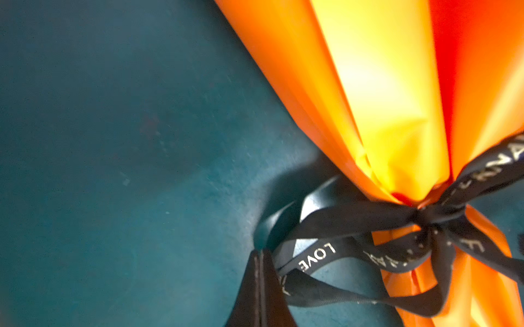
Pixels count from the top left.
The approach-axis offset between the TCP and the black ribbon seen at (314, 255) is 4.7 cm.
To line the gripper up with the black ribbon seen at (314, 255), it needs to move 5.0 cm to the right.
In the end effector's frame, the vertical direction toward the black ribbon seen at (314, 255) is down.
